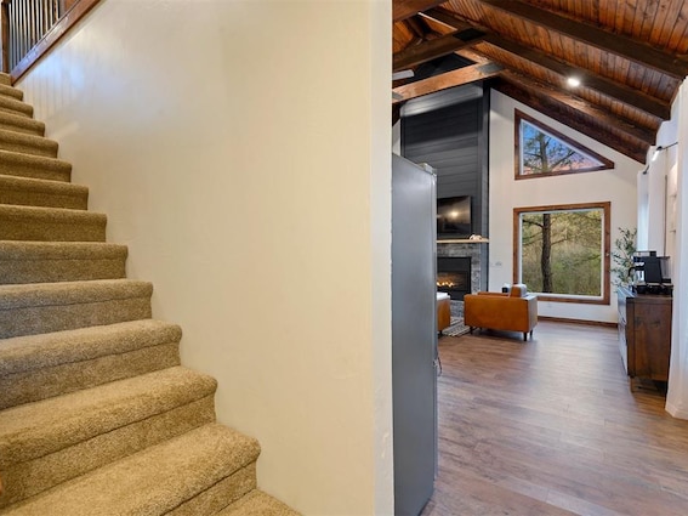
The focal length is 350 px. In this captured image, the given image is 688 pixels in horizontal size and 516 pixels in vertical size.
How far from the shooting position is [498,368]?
399cm

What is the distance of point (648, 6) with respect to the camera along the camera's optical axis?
9.43 ft

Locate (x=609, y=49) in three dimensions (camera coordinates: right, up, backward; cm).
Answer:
(256, 201, -339)

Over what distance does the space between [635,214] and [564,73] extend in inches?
129

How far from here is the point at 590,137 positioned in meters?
6.38

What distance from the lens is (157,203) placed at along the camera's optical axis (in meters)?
1.91

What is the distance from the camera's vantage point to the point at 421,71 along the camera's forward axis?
786 centimetres

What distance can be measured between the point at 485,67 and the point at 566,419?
5.90 meters

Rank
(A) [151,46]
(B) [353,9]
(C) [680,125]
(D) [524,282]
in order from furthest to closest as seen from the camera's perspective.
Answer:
(D) [524,282] → (C) [680,125] → (A) [151,46] → (B) [353,9]

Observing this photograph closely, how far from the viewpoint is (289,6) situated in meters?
1.29

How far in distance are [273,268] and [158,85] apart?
1331 millimetres

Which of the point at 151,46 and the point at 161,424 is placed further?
the point at 151,46

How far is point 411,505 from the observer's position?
1.69 m

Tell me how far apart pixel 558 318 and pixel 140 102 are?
7406 mm

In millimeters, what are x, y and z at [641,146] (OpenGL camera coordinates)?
(4881, 1832, -5762)

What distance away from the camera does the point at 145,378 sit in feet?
5.25

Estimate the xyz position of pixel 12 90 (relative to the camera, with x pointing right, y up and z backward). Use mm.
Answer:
(-3146, 1591, -3369)

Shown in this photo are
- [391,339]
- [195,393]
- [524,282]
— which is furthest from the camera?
[524,282]

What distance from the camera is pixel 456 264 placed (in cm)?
777

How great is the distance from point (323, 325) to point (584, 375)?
378cm

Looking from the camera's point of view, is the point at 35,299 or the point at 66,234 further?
the point at 66,234

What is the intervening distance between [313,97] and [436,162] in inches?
296
